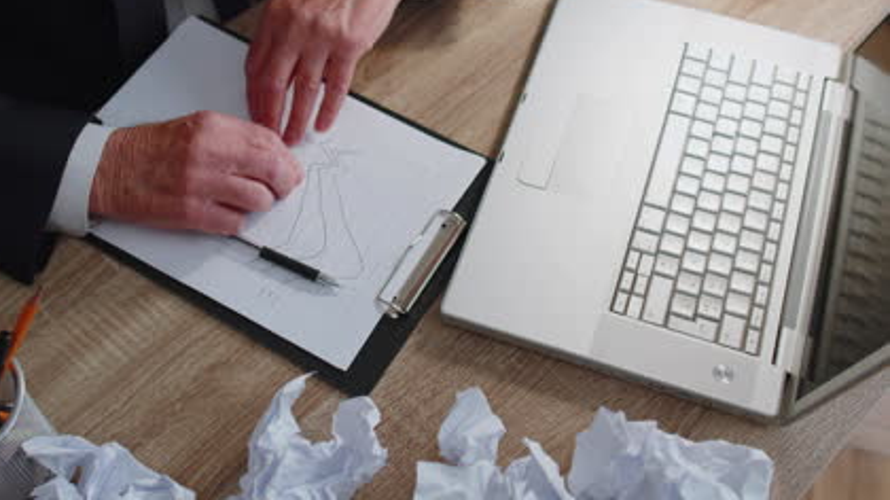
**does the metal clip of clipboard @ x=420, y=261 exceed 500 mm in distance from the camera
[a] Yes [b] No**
[a] Yes

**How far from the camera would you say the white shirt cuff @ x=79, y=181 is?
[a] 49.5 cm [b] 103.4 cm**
[b] 103.4 cm

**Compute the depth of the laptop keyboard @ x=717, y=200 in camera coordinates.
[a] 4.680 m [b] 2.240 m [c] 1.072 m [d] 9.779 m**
[c] 1.072 m

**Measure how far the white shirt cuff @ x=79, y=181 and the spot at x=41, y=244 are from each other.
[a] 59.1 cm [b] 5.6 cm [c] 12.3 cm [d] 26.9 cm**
[b] 5.6 cm

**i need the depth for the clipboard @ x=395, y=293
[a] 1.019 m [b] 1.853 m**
[a] 1.019 m

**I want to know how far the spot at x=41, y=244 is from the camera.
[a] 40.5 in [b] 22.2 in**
[a] 40.5 in

